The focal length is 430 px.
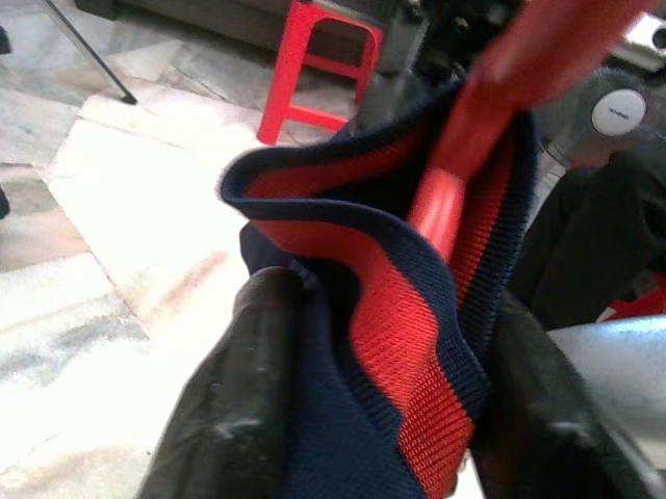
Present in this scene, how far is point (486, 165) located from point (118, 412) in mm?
805

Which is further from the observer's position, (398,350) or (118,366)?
(118,366)

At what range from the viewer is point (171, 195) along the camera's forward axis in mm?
1005

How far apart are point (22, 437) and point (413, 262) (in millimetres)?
829

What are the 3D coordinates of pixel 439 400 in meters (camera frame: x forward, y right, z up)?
(0.062, 0.016, -0.022)

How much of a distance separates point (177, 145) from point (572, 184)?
0.936 m

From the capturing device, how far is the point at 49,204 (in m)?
0.918

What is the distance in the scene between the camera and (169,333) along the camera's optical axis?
0.813 metres

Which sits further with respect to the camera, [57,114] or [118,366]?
[57,114]

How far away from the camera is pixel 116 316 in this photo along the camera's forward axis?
0.807m

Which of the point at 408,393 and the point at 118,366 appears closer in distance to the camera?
the point at 408,393

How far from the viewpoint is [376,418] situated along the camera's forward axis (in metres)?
0.060

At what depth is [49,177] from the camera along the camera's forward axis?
95.9 cm

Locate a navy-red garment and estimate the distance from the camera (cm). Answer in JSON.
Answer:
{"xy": [406, 344], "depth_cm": 6.1}

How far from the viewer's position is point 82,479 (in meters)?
0.646

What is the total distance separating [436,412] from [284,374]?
2.3cm

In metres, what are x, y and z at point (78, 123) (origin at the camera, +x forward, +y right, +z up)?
(1.076, -0.658, 0.336)

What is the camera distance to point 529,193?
0.064 metres
